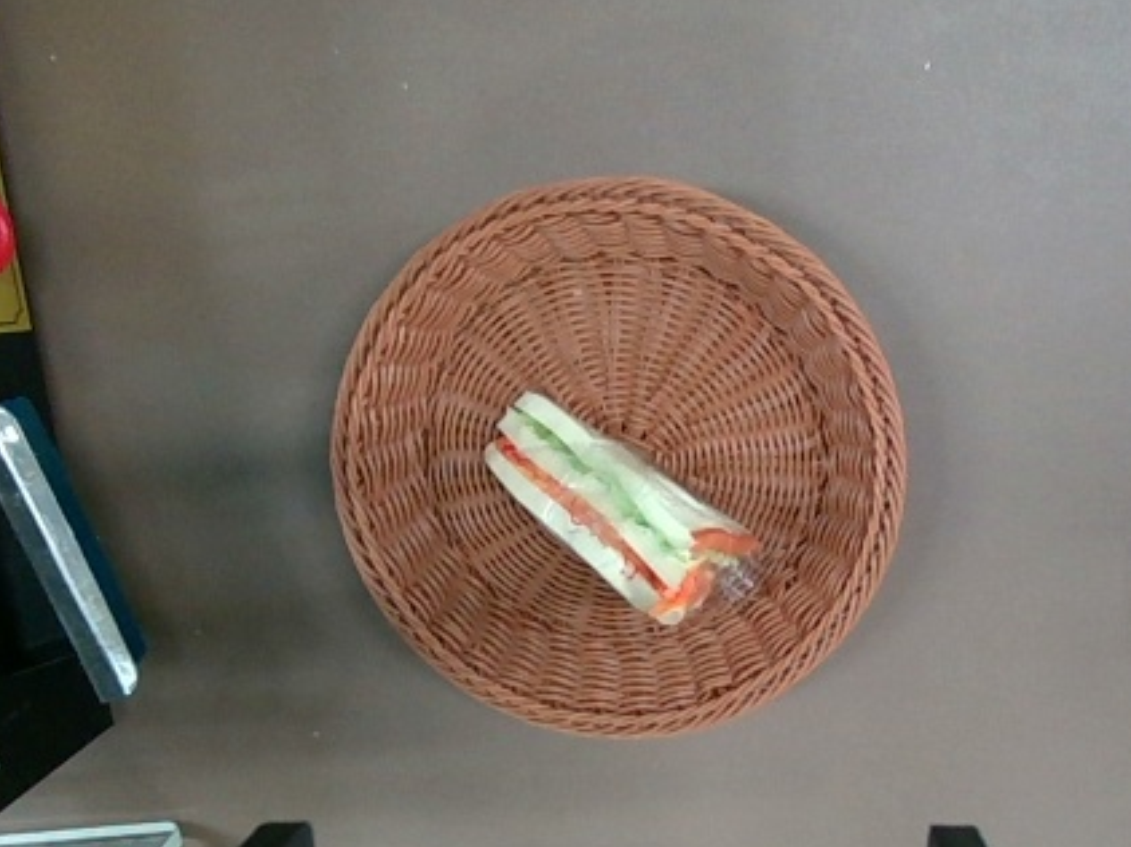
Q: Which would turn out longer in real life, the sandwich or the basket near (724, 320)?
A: the basket
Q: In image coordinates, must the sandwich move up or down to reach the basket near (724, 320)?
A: up
